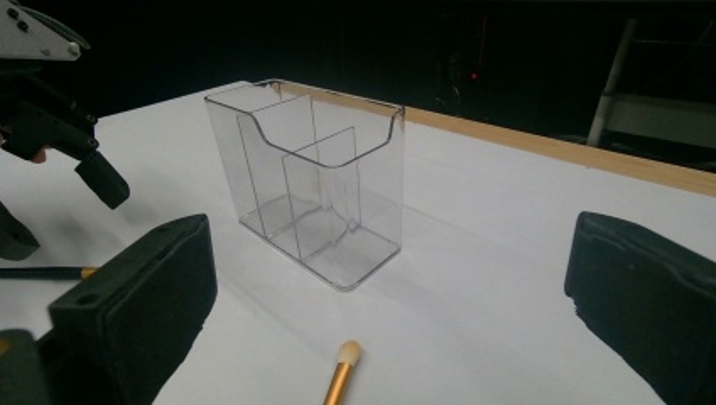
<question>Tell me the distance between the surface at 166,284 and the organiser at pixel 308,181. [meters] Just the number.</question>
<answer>0.132</answer>
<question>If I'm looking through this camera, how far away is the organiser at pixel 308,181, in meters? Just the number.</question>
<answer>0.196</answer>
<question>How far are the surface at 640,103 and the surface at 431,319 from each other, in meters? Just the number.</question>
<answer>1.617</answer>
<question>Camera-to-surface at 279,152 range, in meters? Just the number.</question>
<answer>0.204</answer>
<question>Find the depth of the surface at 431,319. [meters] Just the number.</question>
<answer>0.207</answer>
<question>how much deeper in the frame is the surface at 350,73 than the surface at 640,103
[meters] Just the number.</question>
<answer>0.348</answer>
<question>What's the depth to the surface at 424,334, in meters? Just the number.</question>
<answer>0.199</answer>
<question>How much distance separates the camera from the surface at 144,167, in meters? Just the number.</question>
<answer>0.391</answer>
